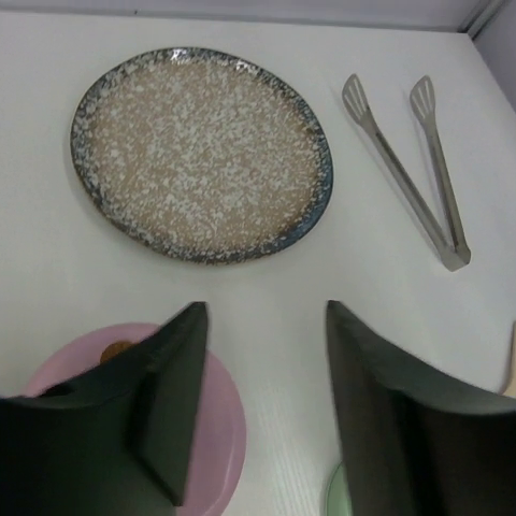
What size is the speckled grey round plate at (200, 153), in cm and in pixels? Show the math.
Real size ≈ 27.0 cm
Opposite edges: (72, 155), (329, 155)
Size in the image = 329 - 72 = 257 px
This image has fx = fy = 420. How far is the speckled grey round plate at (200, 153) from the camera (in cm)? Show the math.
Distance = focal length × real size / size in the image = 420 × 27.0 / 257 = 44.1 cm
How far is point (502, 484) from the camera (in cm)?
4.4
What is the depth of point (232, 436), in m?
0.193
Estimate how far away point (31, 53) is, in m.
0.450
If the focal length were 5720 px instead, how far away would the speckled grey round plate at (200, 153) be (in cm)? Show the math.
Distance = focal length × real size / size in the image = 5720 × 27.0 / 257 = 600.9 cm
